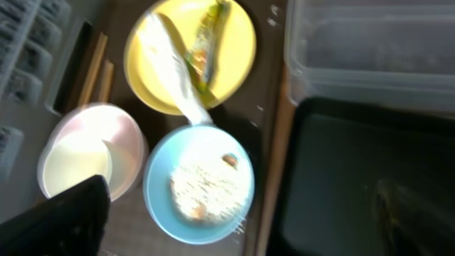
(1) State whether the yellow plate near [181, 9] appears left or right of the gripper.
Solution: Left.
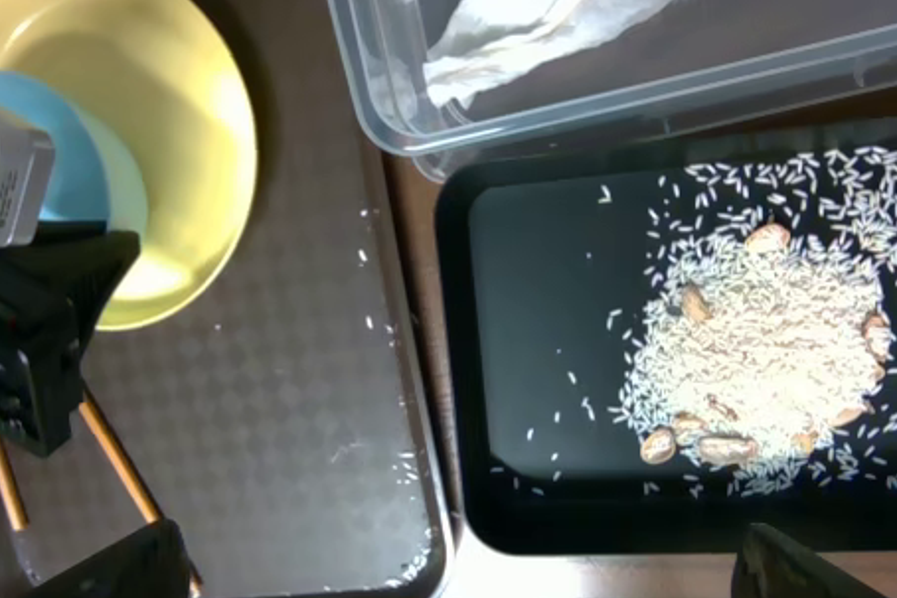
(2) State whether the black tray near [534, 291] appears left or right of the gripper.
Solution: Right.
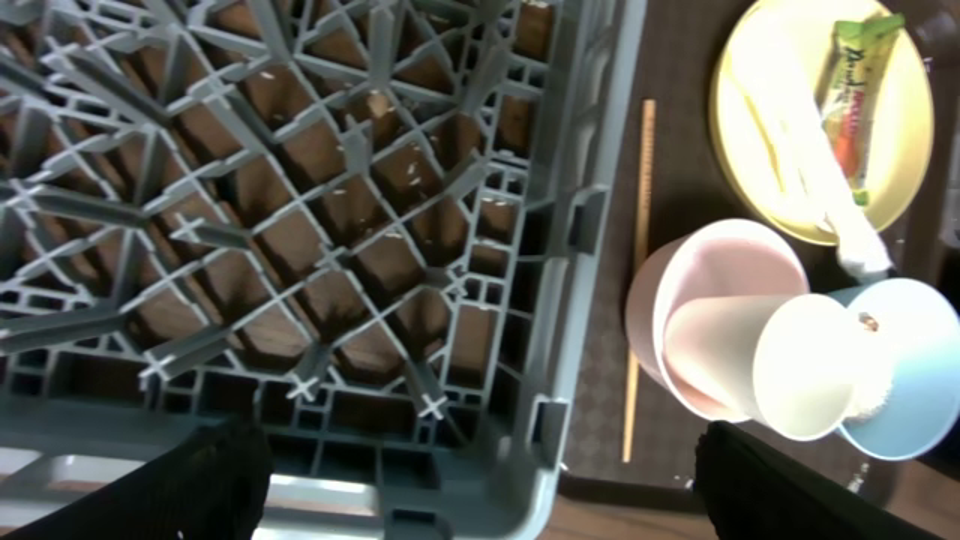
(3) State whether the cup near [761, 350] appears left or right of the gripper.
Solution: Right.
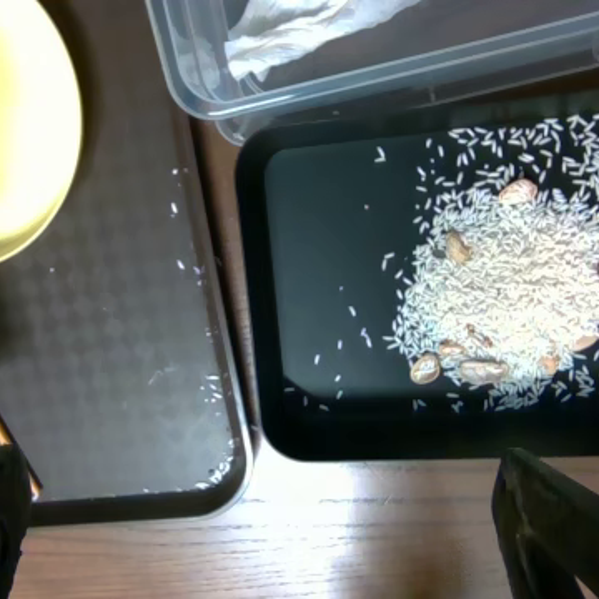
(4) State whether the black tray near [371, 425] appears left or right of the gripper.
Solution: Right.
